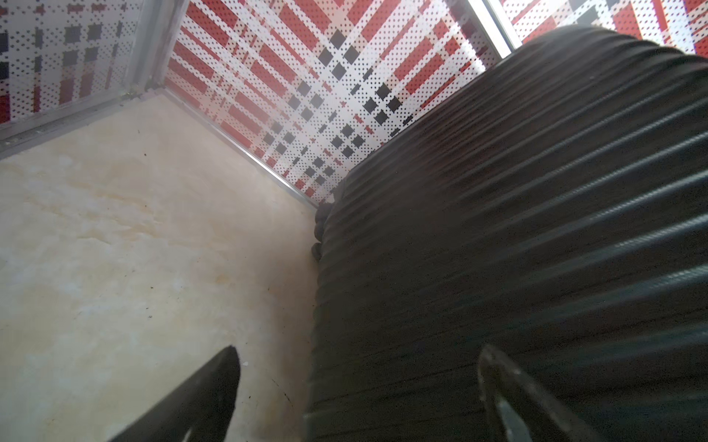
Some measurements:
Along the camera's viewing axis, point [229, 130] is 52.8 centimetres out.
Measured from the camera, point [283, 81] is 46.1 centimetres away.
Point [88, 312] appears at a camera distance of 24.3 centimetres.
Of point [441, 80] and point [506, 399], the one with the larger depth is point [441, 80].
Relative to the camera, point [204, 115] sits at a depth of 49.0 centimetres.
